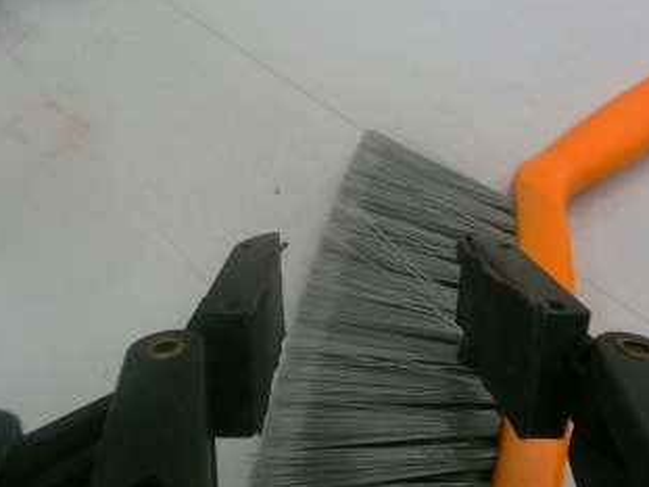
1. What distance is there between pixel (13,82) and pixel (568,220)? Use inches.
11.3 inches
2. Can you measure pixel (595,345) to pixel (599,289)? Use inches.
3.8 inches
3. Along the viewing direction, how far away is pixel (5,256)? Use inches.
7.4 inches
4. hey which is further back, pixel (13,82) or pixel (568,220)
pixel (13,82)
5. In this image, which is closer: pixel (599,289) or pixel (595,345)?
pixel (595,345)
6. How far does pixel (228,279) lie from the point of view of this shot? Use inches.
3.2 inches
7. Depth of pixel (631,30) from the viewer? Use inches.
8.3 inches
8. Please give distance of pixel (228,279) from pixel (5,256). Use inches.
6.1 inches
